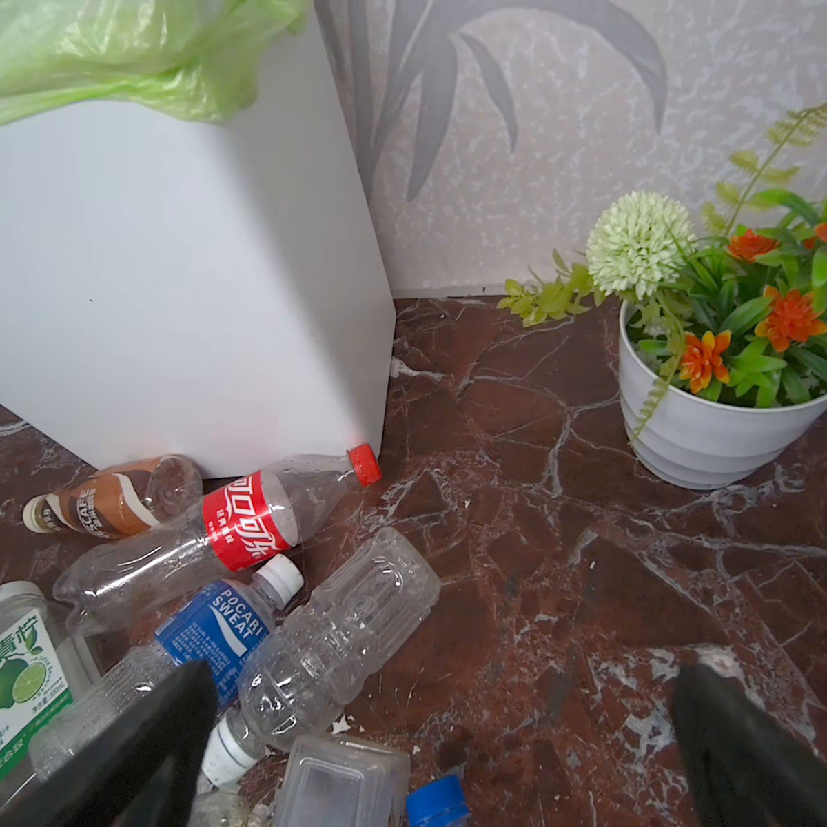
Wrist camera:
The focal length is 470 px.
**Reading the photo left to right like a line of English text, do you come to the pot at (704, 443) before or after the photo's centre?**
After.

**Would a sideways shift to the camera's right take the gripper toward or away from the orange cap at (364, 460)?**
Away from.

